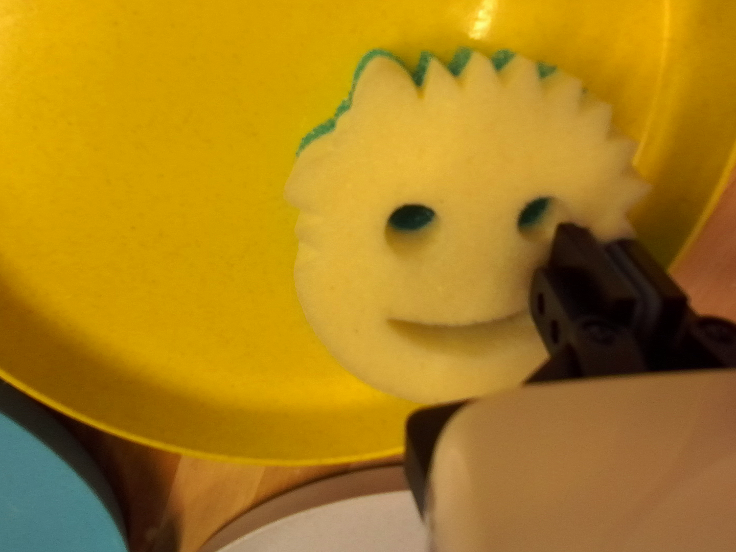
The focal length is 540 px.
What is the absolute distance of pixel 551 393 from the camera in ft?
0.253

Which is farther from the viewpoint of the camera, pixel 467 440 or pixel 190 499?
pixel 190 499

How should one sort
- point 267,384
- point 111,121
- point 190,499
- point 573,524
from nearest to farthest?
point 573,524, point 111,121, point 267,384, point 190,499

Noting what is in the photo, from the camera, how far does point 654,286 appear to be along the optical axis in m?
0.119

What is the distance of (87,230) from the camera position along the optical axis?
0.171 metres

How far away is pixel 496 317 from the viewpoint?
0.523 feet

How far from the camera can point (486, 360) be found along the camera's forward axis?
6.42 inches

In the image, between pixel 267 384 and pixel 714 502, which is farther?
pixel 267 384

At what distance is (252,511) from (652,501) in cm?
21.0

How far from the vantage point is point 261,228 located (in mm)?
178

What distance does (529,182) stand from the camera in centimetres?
14.1

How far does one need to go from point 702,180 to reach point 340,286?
118 millimetres

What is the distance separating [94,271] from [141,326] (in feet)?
0.082

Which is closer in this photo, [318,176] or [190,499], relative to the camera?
[318,176]

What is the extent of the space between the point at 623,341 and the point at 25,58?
0.164m

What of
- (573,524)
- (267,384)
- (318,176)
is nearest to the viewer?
(573,524)

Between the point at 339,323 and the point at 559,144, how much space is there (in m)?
0.075

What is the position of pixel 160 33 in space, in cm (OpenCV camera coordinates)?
(-5.6, -6.6, 14.7)

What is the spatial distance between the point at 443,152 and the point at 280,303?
0.283 ft

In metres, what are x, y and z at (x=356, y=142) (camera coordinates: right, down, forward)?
(-0.003, -0.032, 0.132)

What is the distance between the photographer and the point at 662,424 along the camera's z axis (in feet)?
0.234

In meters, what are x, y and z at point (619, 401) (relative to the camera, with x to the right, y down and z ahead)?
(0.035, 0.017, 0.075)

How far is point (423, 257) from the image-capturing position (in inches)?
5.82
